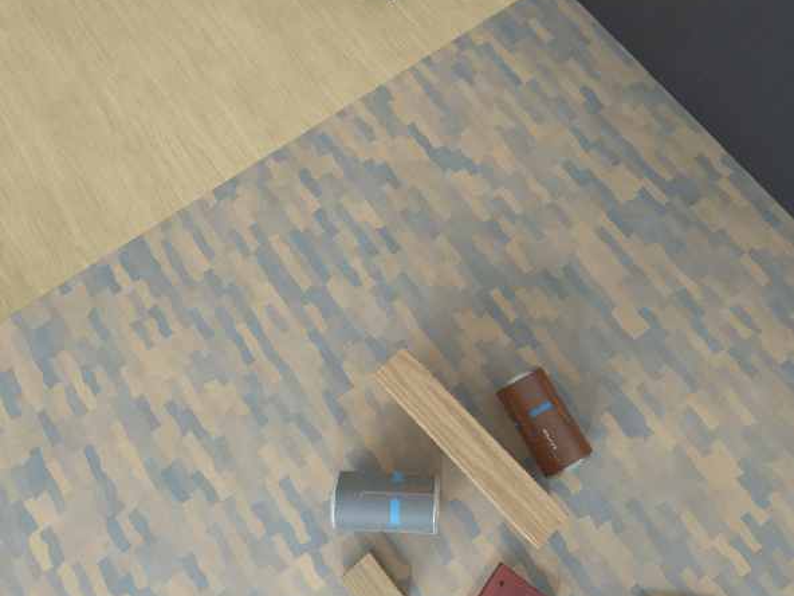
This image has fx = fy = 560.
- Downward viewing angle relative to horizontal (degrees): 73
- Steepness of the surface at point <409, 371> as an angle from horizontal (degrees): 0
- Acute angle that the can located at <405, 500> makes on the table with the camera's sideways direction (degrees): 3
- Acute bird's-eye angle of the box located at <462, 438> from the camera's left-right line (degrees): 47
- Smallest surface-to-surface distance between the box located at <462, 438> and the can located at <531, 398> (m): 0.020
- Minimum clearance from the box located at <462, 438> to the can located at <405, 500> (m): 0.025
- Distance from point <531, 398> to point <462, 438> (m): 0.119
